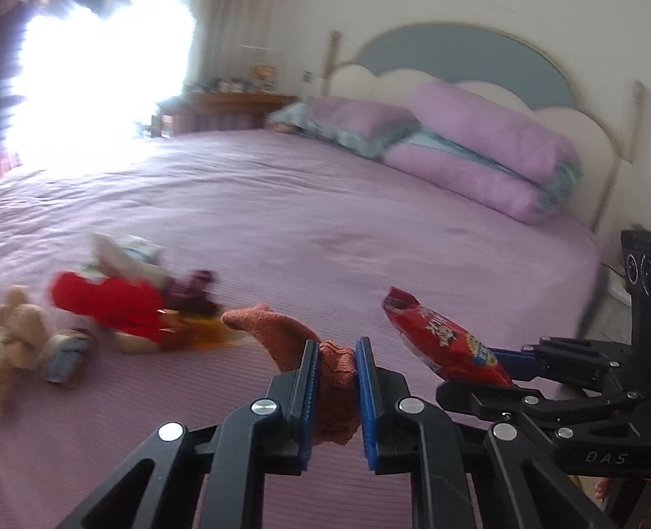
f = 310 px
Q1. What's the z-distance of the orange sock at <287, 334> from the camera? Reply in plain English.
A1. The orange sock at <287, 334> has a depth from the camera of 5.4 in.

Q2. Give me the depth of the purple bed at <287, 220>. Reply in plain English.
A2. The purple bed at <287, 220> has a depth from the camera of 19.7 in.

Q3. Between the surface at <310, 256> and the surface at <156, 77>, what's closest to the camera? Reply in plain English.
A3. Comparing the surface at <310, 256> with the surface at <156, 77>, the nearer to the camera is the surface at <310, 256>.

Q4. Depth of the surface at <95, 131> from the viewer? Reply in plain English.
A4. Measured from the camera, the surface at <95, 131> is 67.4 in away.

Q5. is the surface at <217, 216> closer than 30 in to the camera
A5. yes

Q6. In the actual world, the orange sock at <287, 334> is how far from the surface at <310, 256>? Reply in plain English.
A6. Taking depth into account, the orange sock at <287, 334> and the surface at <310, 256> are 10.7 in apart.

